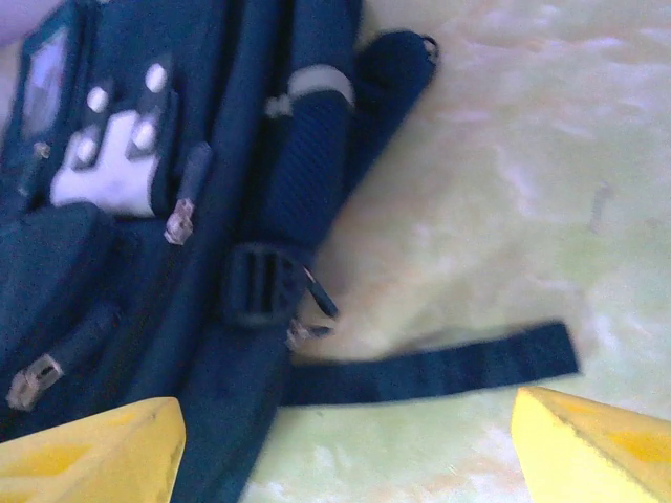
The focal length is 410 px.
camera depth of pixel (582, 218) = 19.5 centimeters
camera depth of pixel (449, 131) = 23.1 centimeters
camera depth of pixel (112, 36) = 25.4 centimeters
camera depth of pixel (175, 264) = 17.4 centimeters
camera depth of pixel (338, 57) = 19.1 centimeters
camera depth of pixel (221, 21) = 21.1 centimeters
